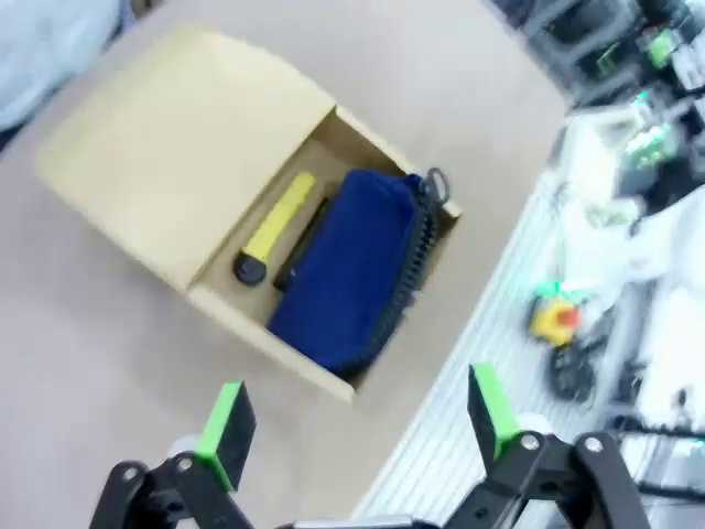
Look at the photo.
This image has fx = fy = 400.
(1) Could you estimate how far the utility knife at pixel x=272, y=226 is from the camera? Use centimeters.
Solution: 42.1 cm
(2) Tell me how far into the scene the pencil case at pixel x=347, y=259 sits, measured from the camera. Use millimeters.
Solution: 383 mm
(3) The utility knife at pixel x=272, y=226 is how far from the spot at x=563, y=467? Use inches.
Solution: 14.9 in
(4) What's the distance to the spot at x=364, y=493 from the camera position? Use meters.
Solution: 0.438 m
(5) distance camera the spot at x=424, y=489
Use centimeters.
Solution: 61.7 cm
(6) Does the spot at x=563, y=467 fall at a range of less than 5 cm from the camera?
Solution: nope
